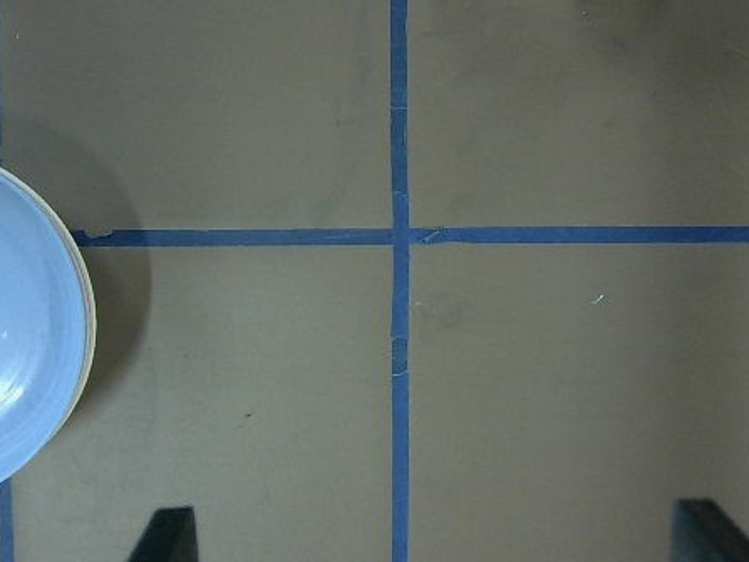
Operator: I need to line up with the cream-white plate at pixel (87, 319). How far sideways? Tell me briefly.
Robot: My estimate is 7.0in to the left.
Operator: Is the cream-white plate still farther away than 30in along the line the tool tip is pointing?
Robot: no
